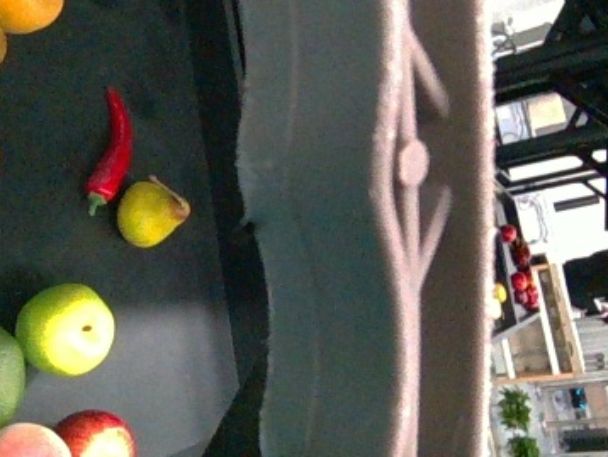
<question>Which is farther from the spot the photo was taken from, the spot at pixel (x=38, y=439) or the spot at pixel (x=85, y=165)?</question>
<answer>spot at pixel (x=85, y=165)</answer>
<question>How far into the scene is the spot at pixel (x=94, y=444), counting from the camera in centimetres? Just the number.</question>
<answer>57</answer>
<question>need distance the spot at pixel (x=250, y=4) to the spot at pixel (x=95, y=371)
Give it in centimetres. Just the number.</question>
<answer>65</answer>
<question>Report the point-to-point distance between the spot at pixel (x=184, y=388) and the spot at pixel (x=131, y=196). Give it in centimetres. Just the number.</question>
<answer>24</answer>
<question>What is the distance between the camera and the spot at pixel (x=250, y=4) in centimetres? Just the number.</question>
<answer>7</answer>
